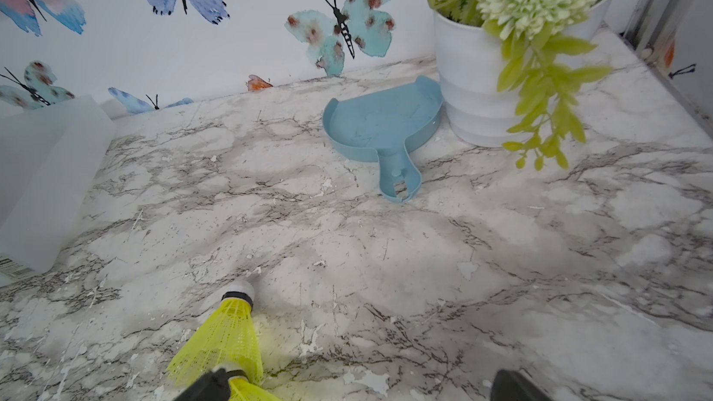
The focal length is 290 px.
[request] Which object is farther from the gripper's fingertips in 3D space, the blue dustpan near (384,120) or the white flower pot near (474,94)?
[reply] the blue dustpan
[request] Relative position in the image: is the shuttlecock near (227,335) right or left of the blue dustpan near (384,120)?
[reply] left
[request] If the blue dustpan near (384,120) were slid to the shuttlecock near (227,335), which way would it move in the image, down or up?
[reply] down
[request] To end up at the shuttlecock near (227,335), does the blue dustpan near (384,120) have to move farther from the camera or closer to it?
[reply] closer
